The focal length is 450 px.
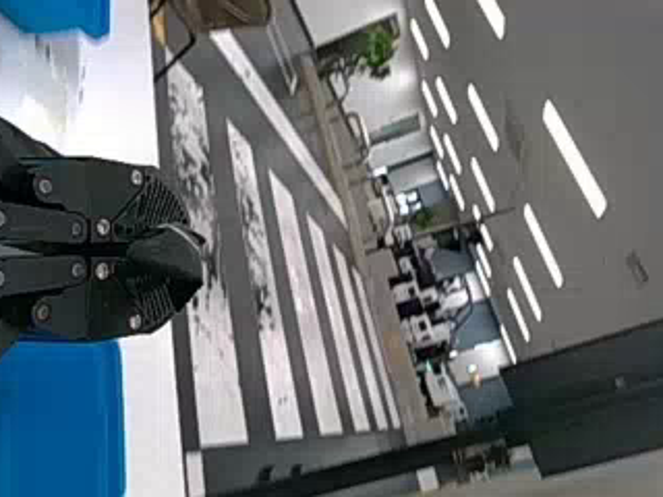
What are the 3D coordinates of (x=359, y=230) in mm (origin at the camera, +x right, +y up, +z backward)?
(440, 279, -7126)

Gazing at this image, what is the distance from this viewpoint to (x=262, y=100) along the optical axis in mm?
4565

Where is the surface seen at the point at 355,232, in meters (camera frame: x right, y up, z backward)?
(0.373, 0.245, -7.106)

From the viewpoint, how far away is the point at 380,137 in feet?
26.525

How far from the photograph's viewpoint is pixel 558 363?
1.414 meters

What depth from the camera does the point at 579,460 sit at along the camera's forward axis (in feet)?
4.379

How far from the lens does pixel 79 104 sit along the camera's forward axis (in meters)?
0.509

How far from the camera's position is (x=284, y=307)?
320.4 cm

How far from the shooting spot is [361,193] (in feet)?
26.291

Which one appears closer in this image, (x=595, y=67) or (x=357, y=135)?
(x=595, y=67)

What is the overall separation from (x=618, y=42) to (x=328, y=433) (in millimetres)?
3363

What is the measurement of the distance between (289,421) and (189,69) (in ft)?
7.703

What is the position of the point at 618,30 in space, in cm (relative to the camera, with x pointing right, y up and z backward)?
(191.2, 145.9, -296.3)

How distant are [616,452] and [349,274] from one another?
15.463 feet

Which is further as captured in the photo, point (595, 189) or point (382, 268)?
point (382, 268)

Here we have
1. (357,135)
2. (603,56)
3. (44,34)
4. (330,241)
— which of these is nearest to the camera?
(44,34)

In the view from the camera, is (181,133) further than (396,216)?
No

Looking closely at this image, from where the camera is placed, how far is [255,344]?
100.89 inches

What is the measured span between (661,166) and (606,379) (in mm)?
2359

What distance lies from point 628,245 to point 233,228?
10.915 feet

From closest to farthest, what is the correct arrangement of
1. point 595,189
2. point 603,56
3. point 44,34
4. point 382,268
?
point 44,34, point 603,56, point 595,189, point 382,268

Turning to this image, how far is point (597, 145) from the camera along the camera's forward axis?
3767 millimetres

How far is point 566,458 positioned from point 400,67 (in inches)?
291.39
